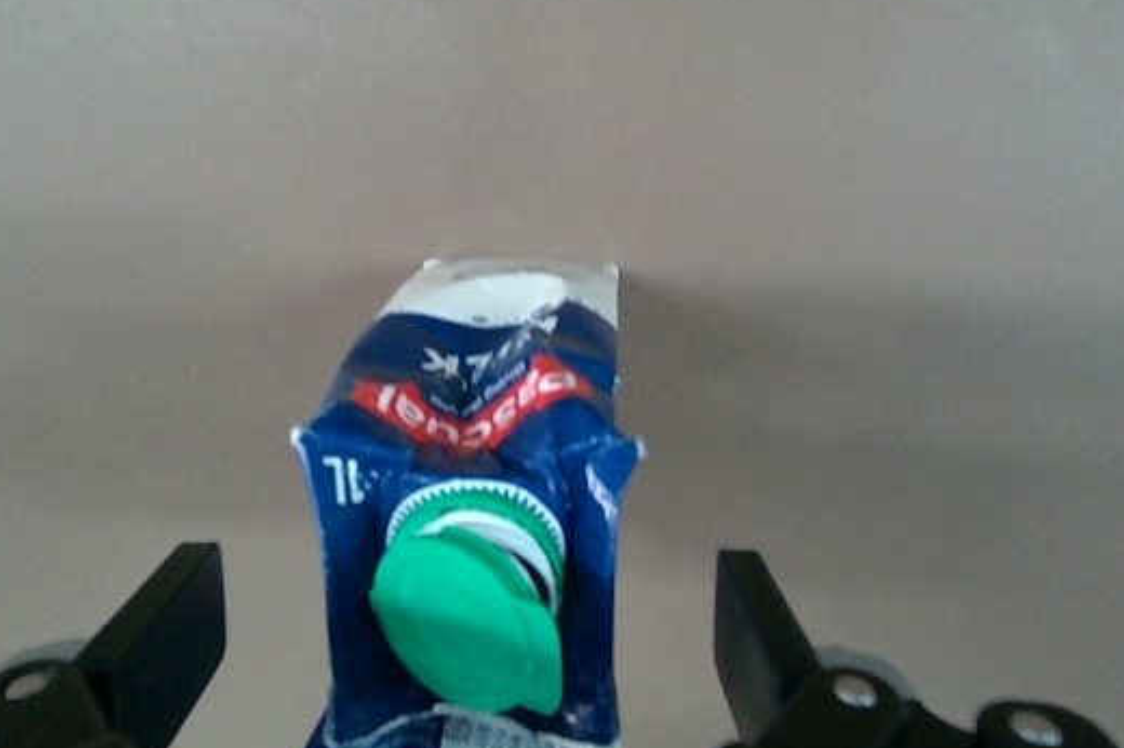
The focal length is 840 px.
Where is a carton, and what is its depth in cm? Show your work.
Position in the image: (474, 435)
Endpoints: (318, 519), (619, 519)
Span in pixels = 619 − 318 = 301 px
True span ≈ 5.3 cm
Distance from the camera = focal length × true span ÷ span in pixels = 840 × 5.3 ÷ 301 = 14.8 cm
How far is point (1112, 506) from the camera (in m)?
0.325
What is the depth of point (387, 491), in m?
0.145
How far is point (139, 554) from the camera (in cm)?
35.4
